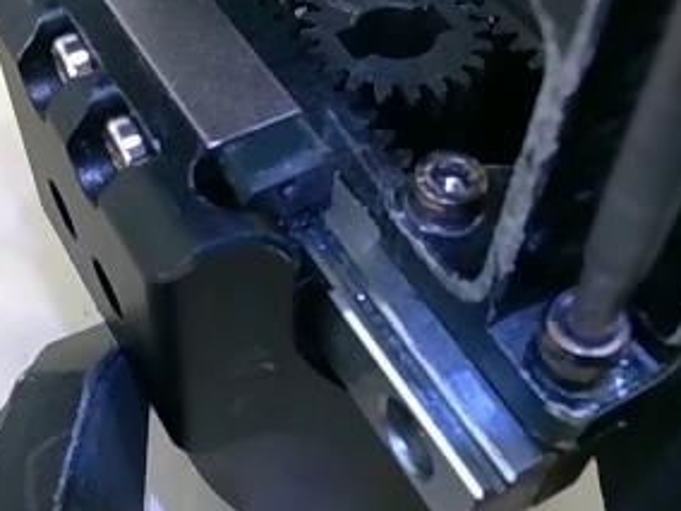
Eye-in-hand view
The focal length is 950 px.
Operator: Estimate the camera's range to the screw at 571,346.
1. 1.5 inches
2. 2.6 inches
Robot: 2.
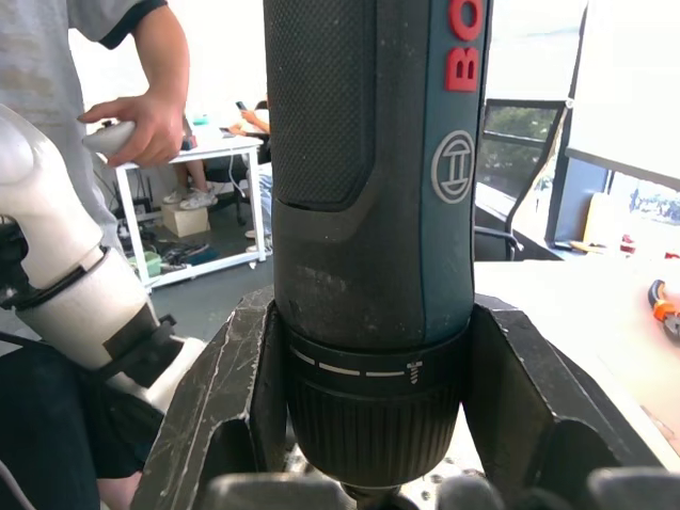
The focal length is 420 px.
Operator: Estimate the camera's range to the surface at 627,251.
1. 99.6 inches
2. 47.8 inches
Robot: 2.
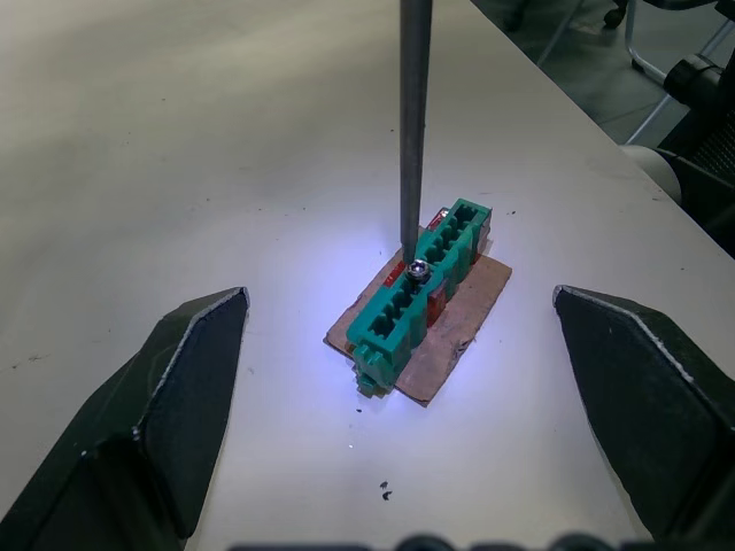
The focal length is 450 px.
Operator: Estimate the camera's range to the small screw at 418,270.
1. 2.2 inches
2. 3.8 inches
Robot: 2.
